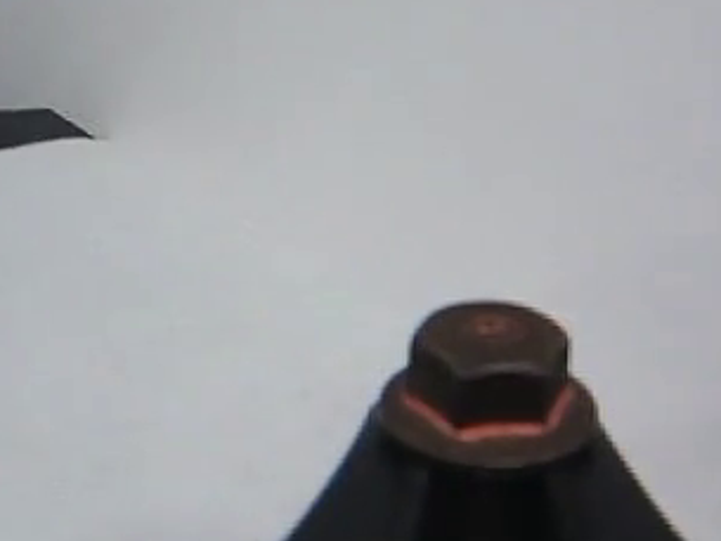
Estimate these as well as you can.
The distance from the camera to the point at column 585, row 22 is 0.672m.
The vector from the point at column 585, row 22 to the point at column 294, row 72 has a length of 0.206m.
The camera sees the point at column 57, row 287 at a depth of 0.659m.
